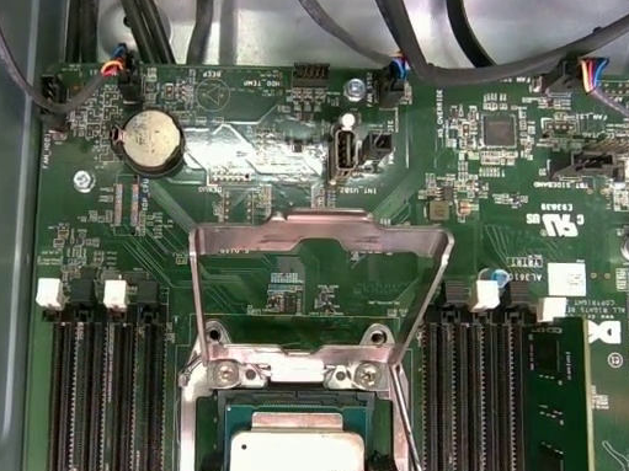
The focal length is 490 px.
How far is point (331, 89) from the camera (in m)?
0.173
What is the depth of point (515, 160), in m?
0.172
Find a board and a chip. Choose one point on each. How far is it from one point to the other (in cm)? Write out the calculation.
Board: pixel (476, 150), depth: about 17.2 cm
Chip: pixel (499, 126), depth: about 17.2 cm
Gap across the image: about 1.2 cm
Depth gap = 17.2 - 17.2 = 0.0 cm
Total distance = sqrt(gap across the image^2 + depth gap^2) = sqrt(1.2^2 + 0.0^2) = 1.2 cm
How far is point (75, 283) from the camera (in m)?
0.150
